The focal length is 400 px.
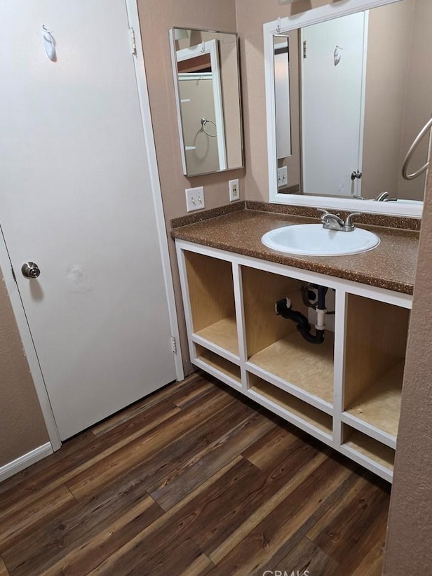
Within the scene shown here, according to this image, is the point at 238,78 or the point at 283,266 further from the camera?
the point at 238,78

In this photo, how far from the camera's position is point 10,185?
155cm

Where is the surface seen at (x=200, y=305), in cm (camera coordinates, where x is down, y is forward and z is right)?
(10, 227, -9)

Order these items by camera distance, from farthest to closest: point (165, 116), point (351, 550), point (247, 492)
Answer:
point (165, 116), point (247, 492), point (351, 550)

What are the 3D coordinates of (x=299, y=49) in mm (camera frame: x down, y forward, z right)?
(-1124, 1880, 395)

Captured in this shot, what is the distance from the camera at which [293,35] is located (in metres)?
1.87

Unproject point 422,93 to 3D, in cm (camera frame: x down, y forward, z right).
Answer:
(-75, 155, 80)

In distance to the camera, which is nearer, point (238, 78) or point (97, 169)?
point (97, 169)

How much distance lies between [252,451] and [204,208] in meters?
1.26

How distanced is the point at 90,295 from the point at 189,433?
2.72 feet

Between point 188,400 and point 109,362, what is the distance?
495 mm

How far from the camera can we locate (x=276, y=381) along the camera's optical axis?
1.82 m

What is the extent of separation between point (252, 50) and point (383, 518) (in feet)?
7.14

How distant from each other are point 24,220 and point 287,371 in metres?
1.30

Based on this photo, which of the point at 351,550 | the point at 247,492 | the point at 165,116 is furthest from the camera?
the point at 165,116

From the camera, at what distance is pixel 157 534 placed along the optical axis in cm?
150

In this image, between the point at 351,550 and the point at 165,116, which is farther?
the point at 165,116

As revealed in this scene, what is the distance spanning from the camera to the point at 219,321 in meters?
2.38

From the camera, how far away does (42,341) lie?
1.77m

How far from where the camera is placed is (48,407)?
1851 millimetres

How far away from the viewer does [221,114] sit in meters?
2.12

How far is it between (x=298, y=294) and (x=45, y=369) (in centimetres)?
130

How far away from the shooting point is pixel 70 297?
1812 mm
